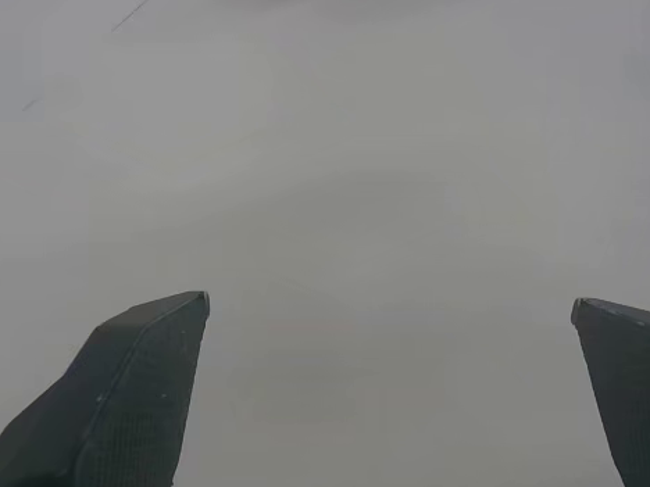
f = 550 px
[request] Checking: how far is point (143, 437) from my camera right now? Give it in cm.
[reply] 7.0 centimetres
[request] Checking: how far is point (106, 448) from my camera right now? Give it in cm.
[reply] 6.1 centimetres
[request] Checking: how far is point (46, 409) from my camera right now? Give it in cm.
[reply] 6.1 centimetres
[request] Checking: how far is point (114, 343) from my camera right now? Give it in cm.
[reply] 7.1 centimetres
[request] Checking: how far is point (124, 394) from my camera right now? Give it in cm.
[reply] 6.6 centimetres
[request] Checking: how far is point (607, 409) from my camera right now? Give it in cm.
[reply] 8.5 centimetres
